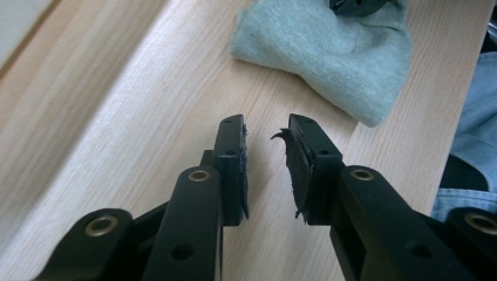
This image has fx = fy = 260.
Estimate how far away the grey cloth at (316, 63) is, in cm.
12.4
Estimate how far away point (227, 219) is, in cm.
8.3
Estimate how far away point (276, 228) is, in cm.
12.2
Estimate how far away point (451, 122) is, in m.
0.14
